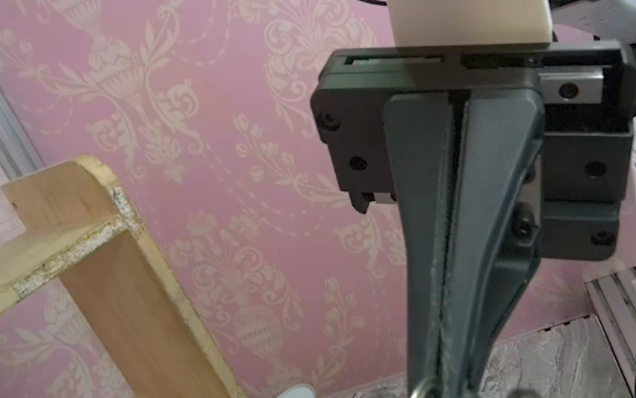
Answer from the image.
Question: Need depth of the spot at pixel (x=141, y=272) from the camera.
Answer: Close to 0.501m.

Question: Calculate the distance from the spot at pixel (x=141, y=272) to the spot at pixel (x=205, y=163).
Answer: The distance is about 0.320m.

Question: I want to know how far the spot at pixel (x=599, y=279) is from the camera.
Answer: The camera is 0.715m from the spot at pixel (x=599, y=279).

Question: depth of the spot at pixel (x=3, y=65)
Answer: I'd say 0.811m.

